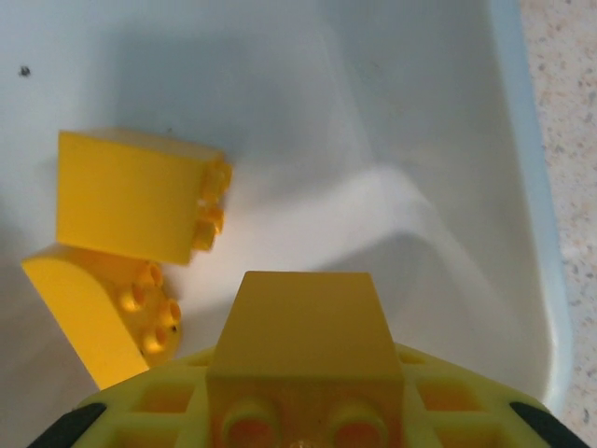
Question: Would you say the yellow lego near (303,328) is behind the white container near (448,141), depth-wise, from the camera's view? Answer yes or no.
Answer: no

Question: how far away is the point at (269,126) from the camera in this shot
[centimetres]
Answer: 12.6 cm

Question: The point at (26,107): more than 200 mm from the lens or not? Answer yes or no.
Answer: no

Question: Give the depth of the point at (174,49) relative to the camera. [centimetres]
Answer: 11.8 cm

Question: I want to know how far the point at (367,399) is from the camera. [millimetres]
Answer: 61 mm

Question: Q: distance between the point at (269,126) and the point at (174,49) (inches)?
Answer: 1.5 in

